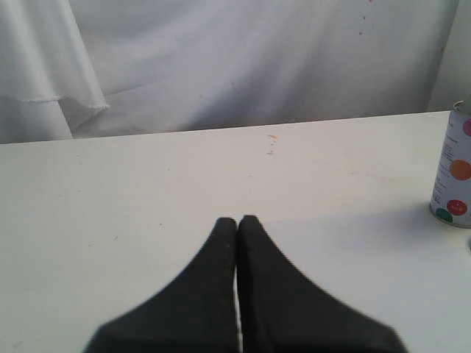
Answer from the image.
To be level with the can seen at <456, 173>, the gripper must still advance 10.4 inches.
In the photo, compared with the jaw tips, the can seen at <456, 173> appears higher.
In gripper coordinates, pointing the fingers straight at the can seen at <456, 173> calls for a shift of 9.4 inches right and 3.2 inches down.
